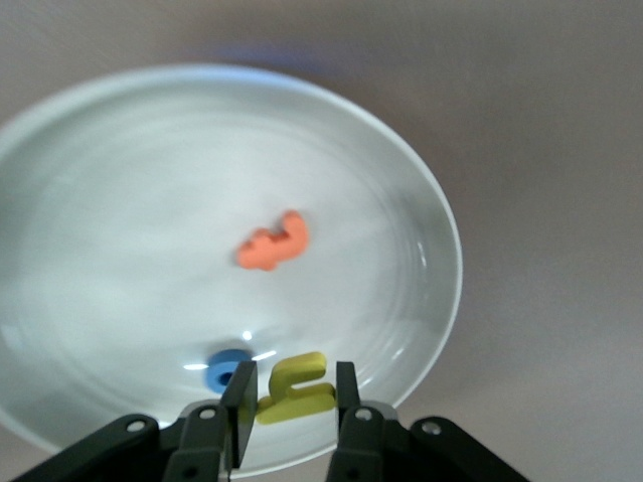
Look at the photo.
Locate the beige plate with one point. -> (422, 191)
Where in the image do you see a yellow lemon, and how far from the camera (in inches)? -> I'd need a view that shows the yellow lemon, and this one doesn't.
